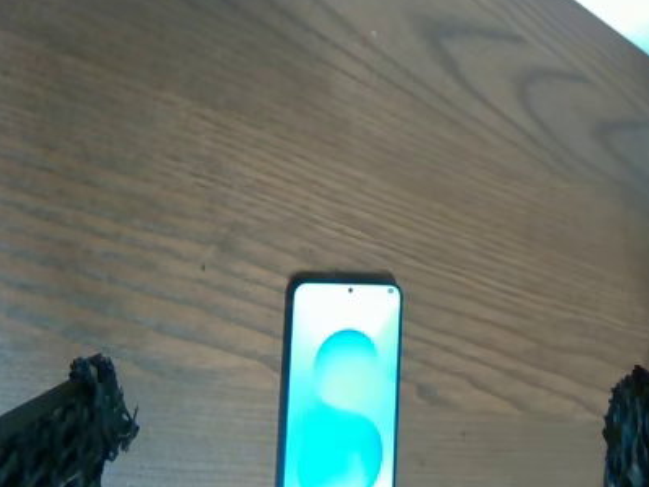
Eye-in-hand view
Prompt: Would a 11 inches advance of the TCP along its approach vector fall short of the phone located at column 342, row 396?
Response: no

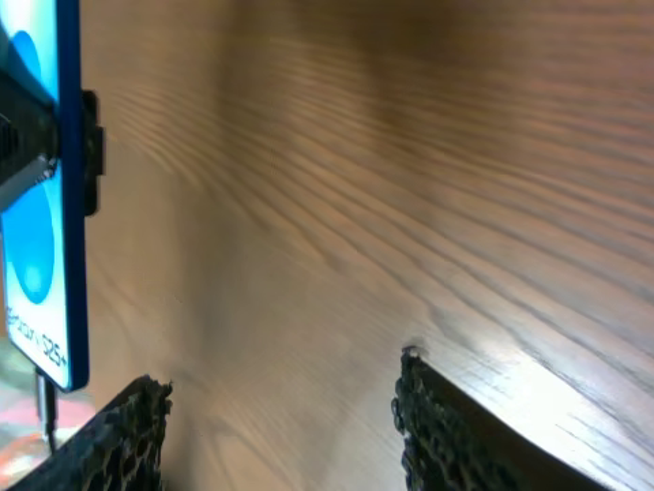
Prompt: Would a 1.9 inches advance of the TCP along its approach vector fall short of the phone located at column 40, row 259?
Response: yes

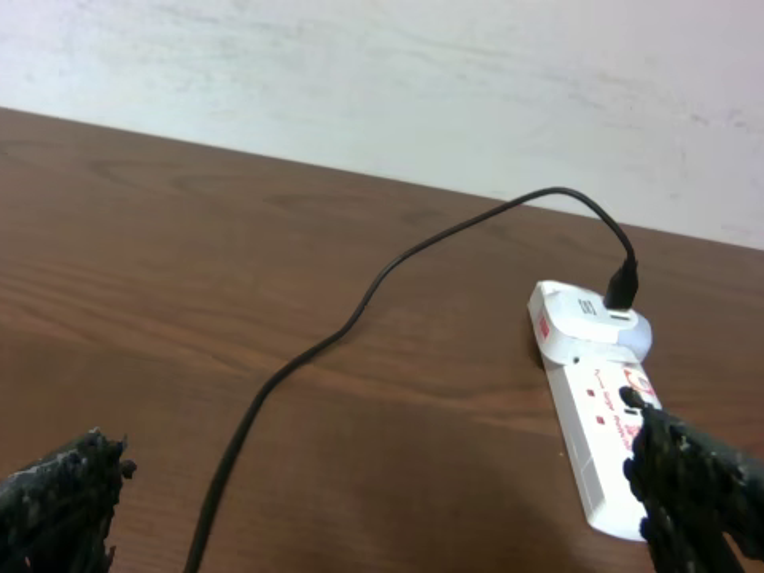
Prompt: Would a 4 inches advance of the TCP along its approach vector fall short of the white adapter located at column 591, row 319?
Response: yes

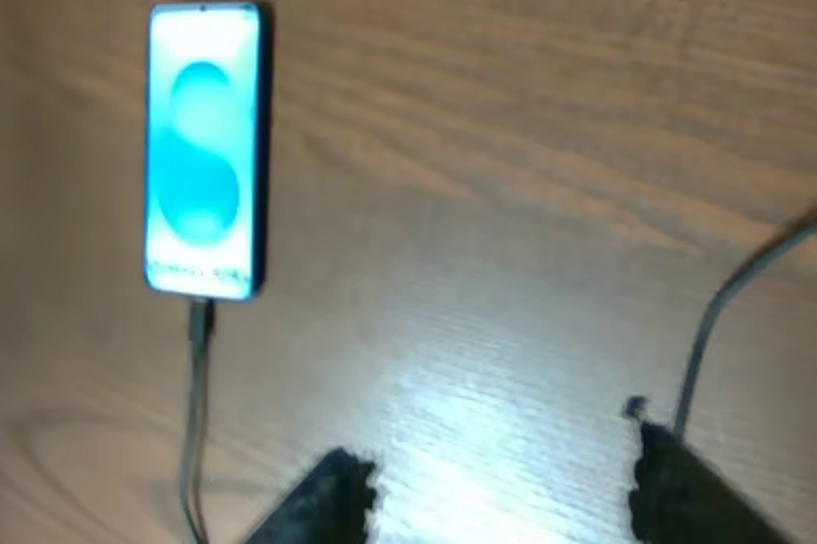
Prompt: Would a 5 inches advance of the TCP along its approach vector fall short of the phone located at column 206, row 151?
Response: yes

